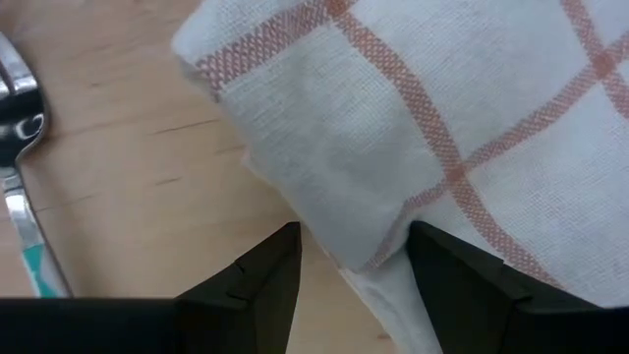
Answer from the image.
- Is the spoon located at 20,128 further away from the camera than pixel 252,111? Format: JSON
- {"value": true}
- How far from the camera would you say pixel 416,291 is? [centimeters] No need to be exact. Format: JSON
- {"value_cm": 10}
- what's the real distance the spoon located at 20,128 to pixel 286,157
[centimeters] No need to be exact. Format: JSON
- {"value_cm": 9}
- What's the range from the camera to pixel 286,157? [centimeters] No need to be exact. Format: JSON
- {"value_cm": 9}
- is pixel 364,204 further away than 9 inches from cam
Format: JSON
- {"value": false}
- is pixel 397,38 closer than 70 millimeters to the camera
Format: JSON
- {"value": false}
